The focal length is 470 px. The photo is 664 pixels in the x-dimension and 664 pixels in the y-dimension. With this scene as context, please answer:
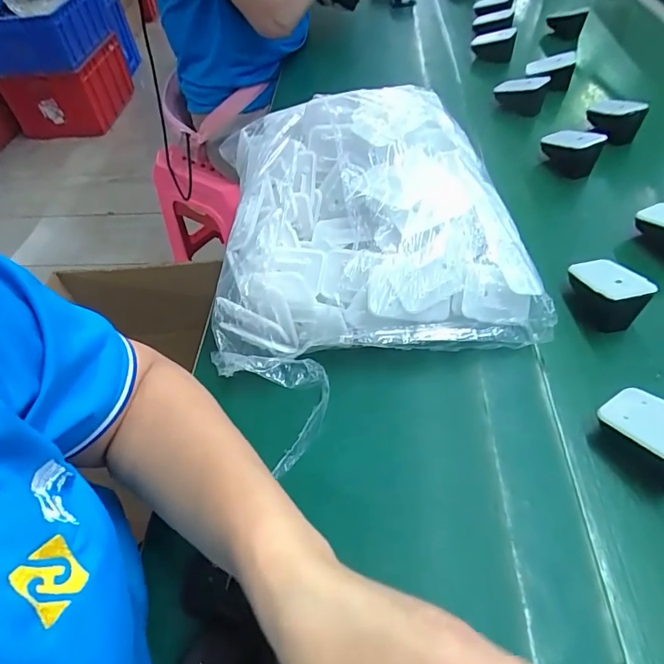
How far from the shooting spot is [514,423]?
0.362m

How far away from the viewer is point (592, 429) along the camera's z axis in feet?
1.213

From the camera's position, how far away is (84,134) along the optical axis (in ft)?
7.181

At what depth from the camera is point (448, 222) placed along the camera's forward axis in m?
0.390

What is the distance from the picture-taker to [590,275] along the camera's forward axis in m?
0.425

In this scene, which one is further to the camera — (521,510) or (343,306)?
(343,306)

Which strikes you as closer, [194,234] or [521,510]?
[521,510]

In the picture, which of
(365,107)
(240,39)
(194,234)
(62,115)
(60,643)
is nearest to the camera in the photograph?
(60,643)

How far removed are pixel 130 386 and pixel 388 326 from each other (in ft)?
0.651

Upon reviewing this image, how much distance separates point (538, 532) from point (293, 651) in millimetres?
197

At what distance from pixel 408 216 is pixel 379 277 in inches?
2.21

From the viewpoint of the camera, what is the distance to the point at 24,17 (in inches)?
73.50

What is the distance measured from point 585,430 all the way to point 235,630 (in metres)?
0.289

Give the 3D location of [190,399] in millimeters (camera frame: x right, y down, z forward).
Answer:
(-86, 41, 284)

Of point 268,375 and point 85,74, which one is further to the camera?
point 85,74

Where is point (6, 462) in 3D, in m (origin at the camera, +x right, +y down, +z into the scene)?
(-0.116, 0.047, 0.169)

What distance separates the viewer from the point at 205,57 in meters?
0.835

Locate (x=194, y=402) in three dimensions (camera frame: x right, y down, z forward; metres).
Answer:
(-0.083, 0.042, 0.285)

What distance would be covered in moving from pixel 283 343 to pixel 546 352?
9.01 inches

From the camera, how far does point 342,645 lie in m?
0.169

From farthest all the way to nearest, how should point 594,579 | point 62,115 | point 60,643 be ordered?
point 62,115 → point 594,579 → point 60,643

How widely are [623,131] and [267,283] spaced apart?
542 mm

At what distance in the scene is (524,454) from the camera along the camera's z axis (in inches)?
13.62
